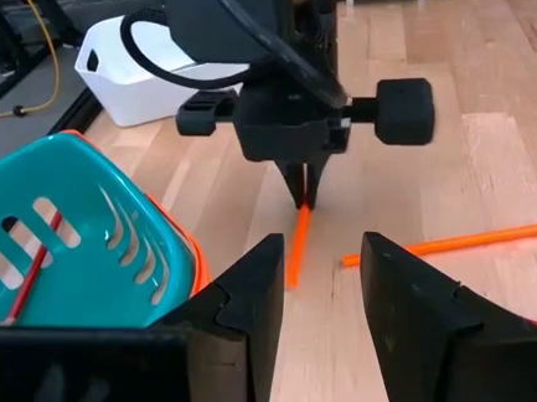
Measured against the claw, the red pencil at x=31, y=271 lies left.
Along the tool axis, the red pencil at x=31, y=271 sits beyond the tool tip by 19 cm.
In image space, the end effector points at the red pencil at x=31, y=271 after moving down.
